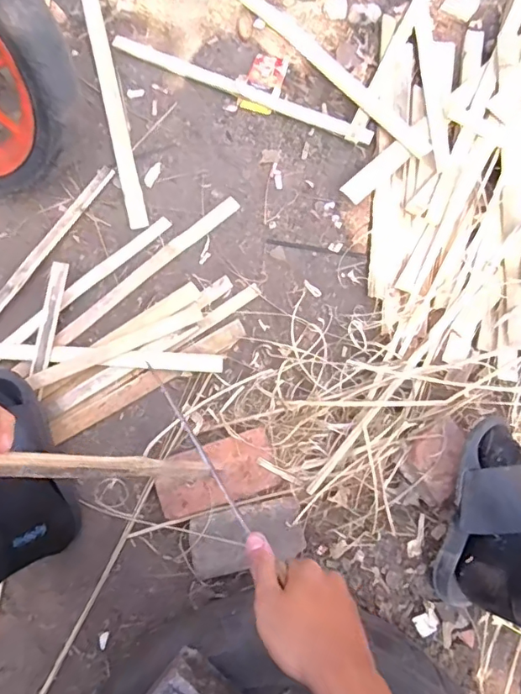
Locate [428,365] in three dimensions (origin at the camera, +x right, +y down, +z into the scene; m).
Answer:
(0.251, 0.027, 0.759)

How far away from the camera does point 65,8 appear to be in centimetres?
99.1

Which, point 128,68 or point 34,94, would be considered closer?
point 34,94

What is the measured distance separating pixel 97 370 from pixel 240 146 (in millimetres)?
459

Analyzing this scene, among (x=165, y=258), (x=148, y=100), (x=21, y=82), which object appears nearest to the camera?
(x=21, y=82)

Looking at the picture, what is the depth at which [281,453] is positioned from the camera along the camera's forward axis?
2.509ft

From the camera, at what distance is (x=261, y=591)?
1.400ft

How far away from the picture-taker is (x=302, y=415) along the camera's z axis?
765 millimetres

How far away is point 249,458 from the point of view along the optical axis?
0.733m

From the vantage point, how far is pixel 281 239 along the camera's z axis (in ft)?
2.821

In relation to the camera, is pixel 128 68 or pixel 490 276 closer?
pixel 490 276

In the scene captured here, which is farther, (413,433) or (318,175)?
(318,175)

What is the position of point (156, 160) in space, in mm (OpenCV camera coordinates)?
(-183, -331, 902)

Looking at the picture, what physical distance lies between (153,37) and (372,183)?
0.516 metres

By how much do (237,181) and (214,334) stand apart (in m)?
0.277

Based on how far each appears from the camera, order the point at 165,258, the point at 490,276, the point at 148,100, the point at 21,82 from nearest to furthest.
1. the point at 21,82
2. the point at 490,276
3. the point at 165,258
4. the point at 148,100

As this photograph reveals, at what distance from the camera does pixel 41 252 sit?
0.853 metres

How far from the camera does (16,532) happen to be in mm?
634

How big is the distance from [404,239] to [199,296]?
0.345 m

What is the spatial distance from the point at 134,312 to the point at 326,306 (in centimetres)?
31.2

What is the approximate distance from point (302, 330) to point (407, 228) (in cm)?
24.1

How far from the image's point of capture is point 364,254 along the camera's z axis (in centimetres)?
83.4

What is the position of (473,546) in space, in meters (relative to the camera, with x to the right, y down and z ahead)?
(0.275, 0.257, 0.657)
